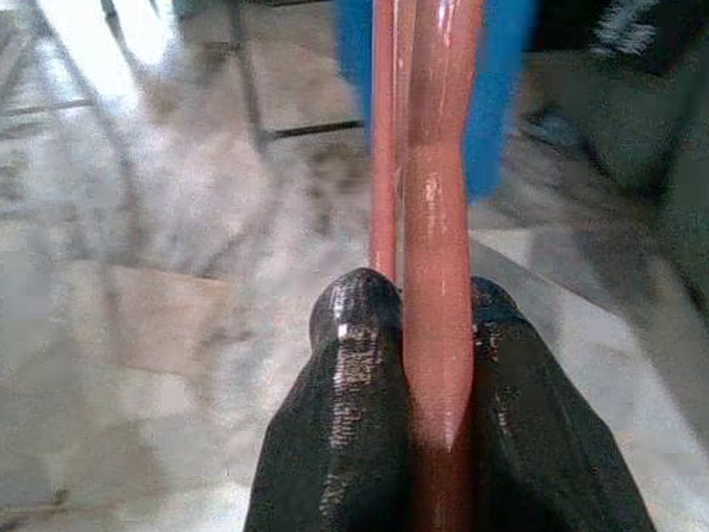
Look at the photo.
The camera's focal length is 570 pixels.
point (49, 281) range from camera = 41.7 inches
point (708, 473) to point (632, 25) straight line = 24.2 inches
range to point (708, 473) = 30.9 inches
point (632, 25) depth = 26.5 inches
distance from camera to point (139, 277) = 41.4 inches
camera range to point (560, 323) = 36.8 inches
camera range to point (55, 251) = 43.7 inches
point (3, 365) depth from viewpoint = 37.3 inches
